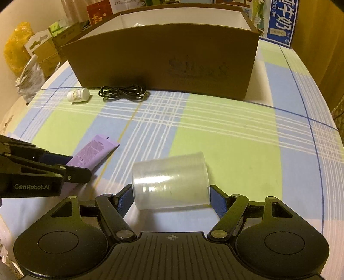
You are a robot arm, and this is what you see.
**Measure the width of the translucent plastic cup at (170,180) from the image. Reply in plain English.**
Probably around 1.8 inches.

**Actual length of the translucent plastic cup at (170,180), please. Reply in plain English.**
2.5 inches end to end.

